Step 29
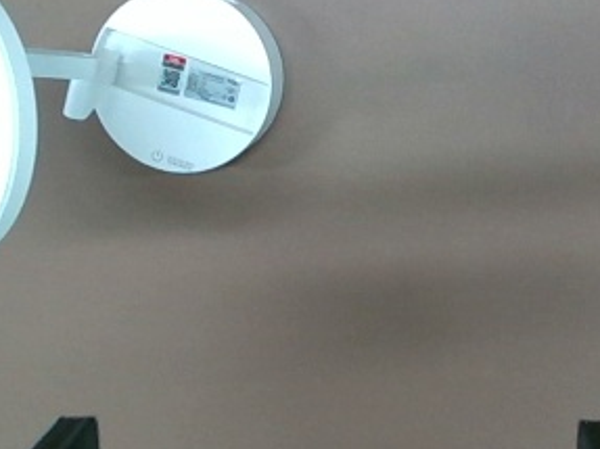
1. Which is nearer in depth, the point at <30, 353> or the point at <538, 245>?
the point at <538, 245>
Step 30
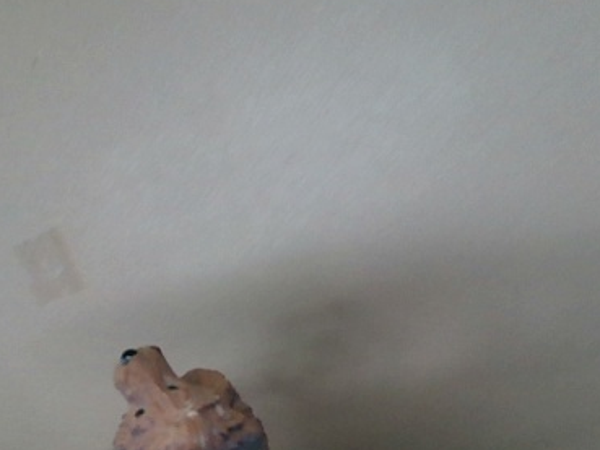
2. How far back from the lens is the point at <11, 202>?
0.267 meters
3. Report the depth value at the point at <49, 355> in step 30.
0.268 meters
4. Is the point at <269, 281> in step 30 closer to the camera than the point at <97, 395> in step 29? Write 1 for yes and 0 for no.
1
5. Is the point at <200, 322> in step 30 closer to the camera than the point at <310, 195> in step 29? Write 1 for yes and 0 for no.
1
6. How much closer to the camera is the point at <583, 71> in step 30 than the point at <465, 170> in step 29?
0.265 meters
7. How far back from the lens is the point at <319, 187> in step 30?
0.265 meters
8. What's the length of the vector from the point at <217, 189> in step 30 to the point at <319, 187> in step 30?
0.043 meters
